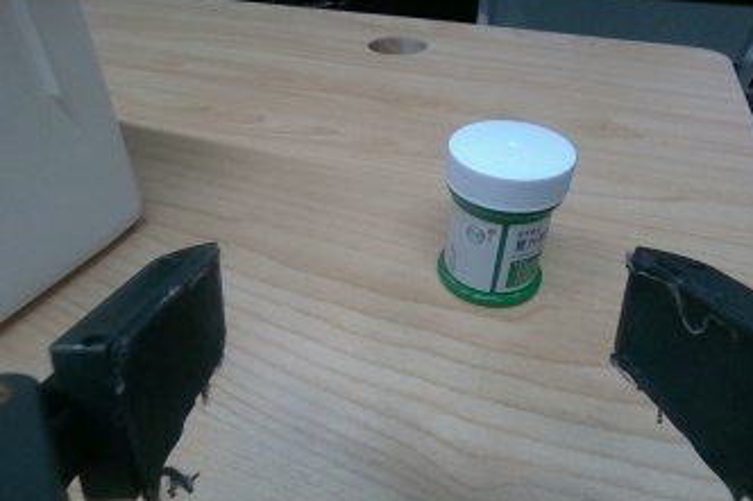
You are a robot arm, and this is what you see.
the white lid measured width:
0.036 metres
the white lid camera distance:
0.153 metres
